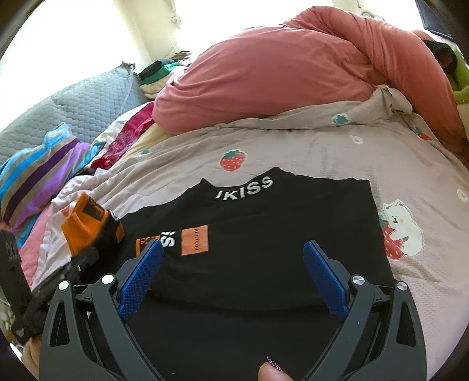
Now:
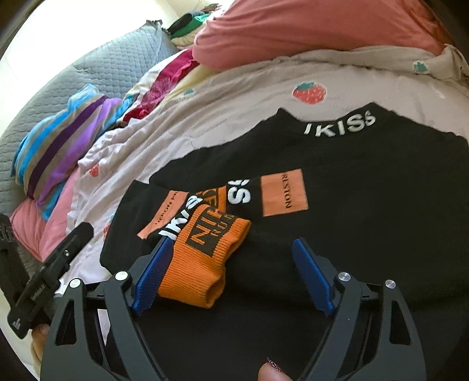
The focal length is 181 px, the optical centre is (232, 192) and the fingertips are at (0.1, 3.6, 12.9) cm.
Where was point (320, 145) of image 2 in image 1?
[226, 206]
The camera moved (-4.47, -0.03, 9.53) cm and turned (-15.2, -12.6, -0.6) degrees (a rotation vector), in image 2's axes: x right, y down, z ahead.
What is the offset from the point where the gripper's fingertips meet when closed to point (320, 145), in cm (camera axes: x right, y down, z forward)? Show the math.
In image 1: (226, 206)
Lens distortion: too large to triangulate
Estimated depth: about 17.0 cm
Right of the camera: about 9.3 cm
Down from the camera: about -5.0 cm
From the fingertips = (right, down, depth) - fingertips = (9.3, -5.0, 17.0) - (0.1, 3.6, 12.9) = (9.2, -8.6, 4.1) cm
Between the fingers? no
